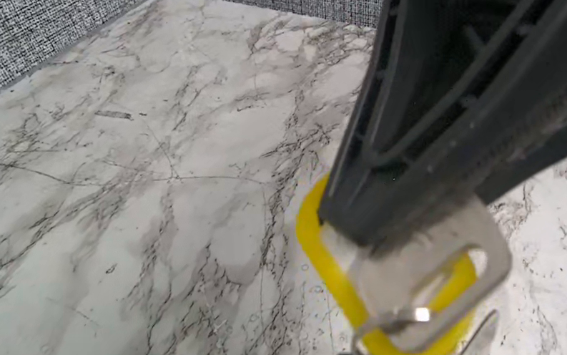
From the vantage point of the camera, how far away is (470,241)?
0.252 feet

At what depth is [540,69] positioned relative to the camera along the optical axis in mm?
73

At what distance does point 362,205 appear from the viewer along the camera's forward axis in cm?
9.0

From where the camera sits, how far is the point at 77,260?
44.8 centimetres

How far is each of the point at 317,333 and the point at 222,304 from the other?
7.7 cm

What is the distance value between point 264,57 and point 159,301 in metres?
0.341

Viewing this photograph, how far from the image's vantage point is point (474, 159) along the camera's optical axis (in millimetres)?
81

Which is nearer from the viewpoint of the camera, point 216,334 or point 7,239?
point 216,334

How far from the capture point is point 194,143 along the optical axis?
0.538 metres

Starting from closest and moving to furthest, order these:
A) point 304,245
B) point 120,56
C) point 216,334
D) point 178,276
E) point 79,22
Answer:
point 304,245, point 216,334, point 178,276, point 120,56, point 79,22

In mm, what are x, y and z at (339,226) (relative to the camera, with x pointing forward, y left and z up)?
(93, -11, -8)

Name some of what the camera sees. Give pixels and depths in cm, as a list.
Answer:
- yellow-tagged key [486, 252]: 7.4 cm

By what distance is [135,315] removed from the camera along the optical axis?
40.5 cm

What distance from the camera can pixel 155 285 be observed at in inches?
16.59

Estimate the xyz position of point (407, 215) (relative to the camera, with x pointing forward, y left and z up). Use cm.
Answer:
(8.6, -2.3, -0.6)

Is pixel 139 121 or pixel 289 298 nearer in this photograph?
pixel 289 298

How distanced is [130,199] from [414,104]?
0.422 meters
